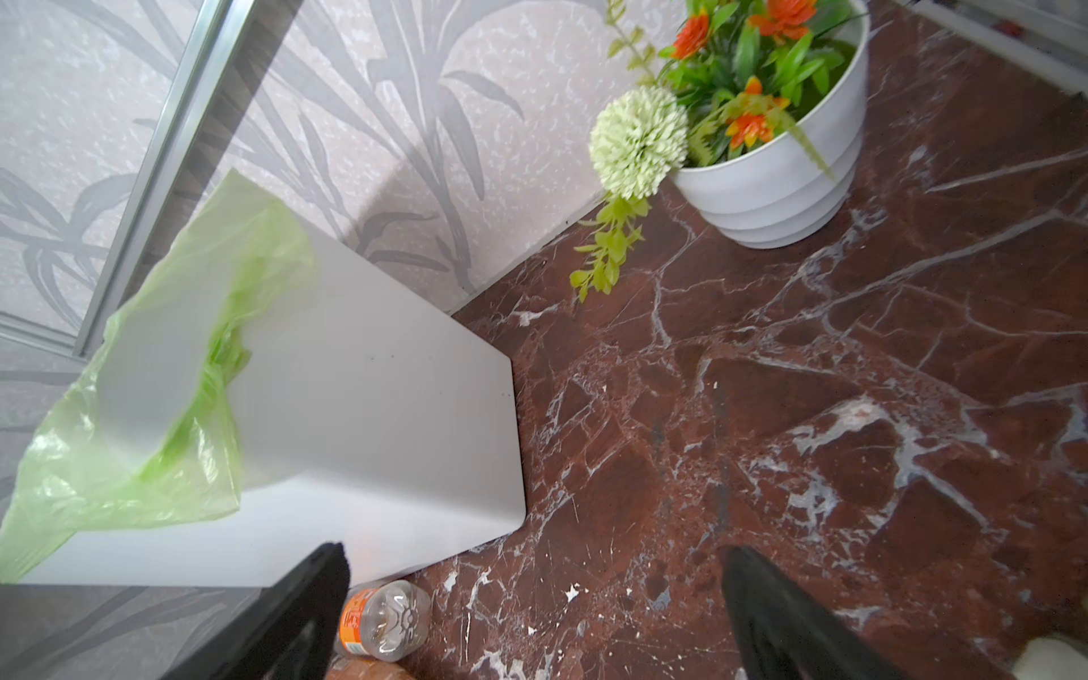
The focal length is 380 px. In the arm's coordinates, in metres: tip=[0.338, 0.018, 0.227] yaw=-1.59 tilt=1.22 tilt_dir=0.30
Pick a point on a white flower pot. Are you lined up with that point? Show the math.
White flower pot: pixel (765, 194)
Spot straight below the gripper: (768, 607)
Gap right in the picture ≈ 0.092 m
Gap up in the picture ≈ 0.207 m
Picture right, in the arm's axes = (cos(yaw), sin(yaw)) = (cos(-1.59), sin(-1.59)) = (-0.019, -1.000)
Picture up, in the arm's axes = (-sin(yaw), cos(yaw)) = (1.000, -0.019)
Move = gap right * picture right + gap up * picture up = 0.092 * (-0.019, -1.000) + 0.207 * (1.000, -0.019) = (0.205, -0.096) m
New position = tip + move = (0.338, 0.018) + (0.205, -0.096) = (0.543, -0.078) m
Distance to move = sqrt(0.205^2 + (-0.096)^2) = 0.226 m
Lined up (within 0.02 m)? 0.226 >= 0.02, so no
